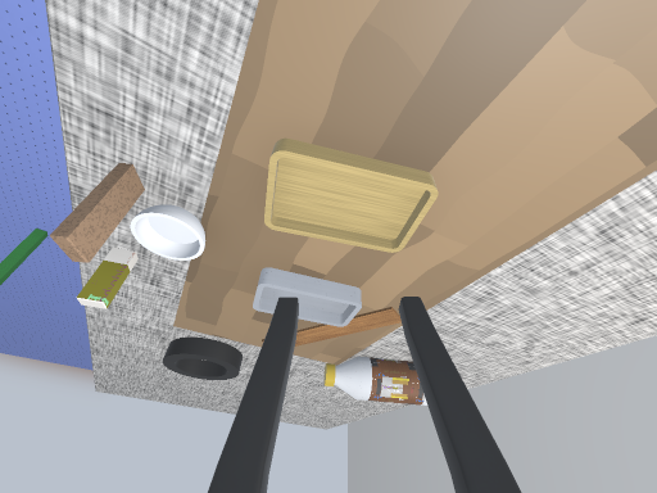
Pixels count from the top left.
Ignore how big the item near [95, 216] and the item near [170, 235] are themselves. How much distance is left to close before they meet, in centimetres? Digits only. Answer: 0.9
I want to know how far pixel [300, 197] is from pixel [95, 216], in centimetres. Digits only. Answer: 12.3
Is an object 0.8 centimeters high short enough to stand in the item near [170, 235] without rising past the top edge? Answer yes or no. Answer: yes
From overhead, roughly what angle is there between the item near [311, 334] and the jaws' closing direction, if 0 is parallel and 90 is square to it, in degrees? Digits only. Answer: 32
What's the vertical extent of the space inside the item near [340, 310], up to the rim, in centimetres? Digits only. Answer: 1.3
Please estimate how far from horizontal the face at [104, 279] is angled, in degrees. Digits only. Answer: 90
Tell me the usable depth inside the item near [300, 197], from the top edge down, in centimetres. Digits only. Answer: 1.0
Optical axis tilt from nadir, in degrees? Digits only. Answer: 48
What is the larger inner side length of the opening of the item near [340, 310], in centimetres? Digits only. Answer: 9.4
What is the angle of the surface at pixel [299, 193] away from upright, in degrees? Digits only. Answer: 90
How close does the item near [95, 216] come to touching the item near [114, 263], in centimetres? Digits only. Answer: 8.1
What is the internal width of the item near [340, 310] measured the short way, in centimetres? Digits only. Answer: 4.4
